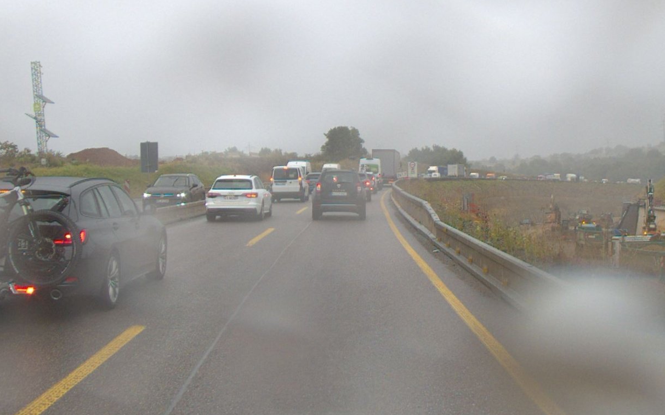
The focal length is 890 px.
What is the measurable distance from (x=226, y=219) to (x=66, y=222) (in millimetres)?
18539

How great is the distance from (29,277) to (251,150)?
19.0 m

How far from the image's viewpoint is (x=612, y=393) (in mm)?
6358

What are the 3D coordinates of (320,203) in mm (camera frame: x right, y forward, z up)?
(-381, 28763, 105)

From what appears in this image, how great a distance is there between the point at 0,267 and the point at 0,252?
0.14 m

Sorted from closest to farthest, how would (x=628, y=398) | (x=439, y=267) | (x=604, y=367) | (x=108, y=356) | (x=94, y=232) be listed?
(x=628, y=398) < (x=604, y=367) < (x=108, y=356) < (x=94, y=232) < (x=439, y=267)

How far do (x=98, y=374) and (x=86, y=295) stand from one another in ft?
5.31

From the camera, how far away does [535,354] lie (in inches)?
310

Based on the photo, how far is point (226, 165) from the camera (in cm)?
2710

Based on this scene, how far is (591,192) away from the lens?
804 cm

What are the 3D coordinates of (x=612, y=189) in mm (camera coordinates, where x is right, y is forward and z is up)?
(2527, 7933, 156)

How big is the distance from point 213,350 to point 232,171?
19.5 m

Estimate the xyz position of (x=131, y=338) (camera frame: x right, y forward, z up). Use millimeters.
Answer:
(-1906, 8506, -1186)

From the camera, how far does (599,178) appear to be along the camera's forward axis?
798cm

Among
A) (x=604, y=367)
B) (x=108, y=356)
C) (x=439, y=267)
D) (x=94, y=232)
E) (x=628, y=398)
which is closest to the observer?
(x=628, y=398)

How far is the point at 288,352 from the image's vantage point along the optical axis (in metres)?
7.84

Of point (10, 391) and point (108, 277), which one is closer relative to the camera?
point (10, 391)

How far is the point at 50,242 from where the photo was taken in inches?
327

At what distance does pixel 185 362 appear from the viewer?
7.49 m

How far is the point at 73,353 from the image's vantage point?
8206mm

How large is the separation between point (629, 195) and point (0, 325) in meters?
5.70

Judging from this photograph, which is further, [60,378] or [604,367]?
[60,378]

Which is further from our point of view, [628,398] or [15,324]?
[15,324]
